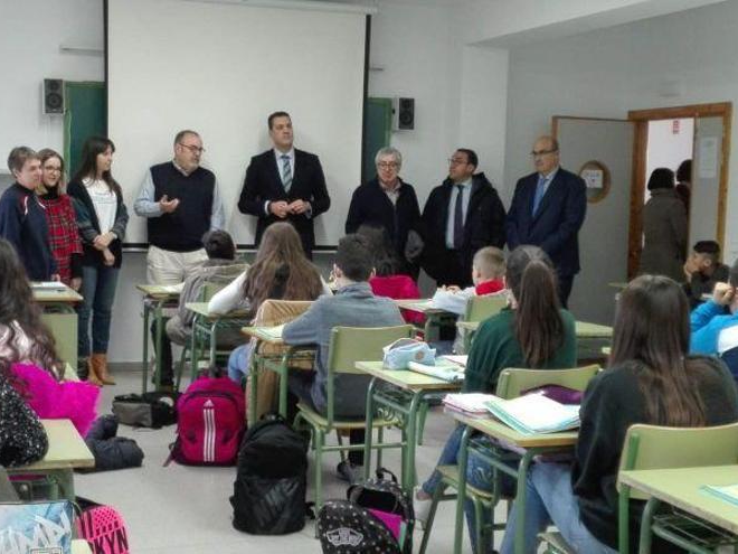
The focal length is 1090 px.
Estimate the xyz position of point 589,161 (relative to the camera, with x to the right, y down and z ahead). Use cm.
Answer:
(195, -102, 968)

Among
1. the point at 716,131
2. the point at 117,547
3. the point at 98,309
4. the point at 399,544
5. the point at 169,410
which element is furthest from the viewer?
the point at 716,131

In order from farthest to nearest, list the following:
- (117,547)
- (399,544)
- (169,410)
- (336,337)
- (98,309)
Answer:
(98,309)
(169,410)
(336,337)
(399,544)
(117,547)

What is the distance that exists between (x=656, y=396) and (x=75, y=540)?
152cm

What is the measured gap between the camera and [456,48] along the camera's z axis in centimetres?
894

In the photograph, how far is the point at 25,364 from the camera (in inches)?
124

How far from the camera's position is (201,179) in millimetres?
8038

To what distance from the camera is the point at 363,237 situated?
4.95 metres

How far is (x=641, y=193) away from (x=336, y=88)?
10.3 feet

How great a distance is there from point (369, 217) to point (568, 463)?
17.5 ft

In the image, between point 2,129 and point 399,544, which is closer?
point 399,544

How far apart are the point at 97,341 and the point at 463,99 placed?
3467mm

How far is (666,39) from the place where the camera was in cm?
974

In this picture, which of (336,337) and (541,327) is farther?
(336,337)

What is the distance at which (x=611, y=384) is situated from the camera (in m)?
2.87

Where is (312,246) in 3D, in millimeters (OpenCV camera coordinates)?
(-439, -235, 8483)

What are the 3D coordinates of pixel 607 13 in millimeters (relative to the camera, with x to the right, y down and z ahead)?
(1530, -1686, 7051)

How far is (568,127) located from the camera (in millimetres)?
9522

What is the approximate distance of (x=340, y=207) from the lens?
871 cm

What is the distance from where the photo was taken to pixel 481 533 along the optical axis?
3676mm

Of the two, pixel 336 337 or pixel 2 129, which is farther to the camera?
pixel 2 129

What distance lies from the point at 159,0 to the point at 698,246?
436 cm

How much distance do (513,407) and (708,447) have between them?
59 centimetres
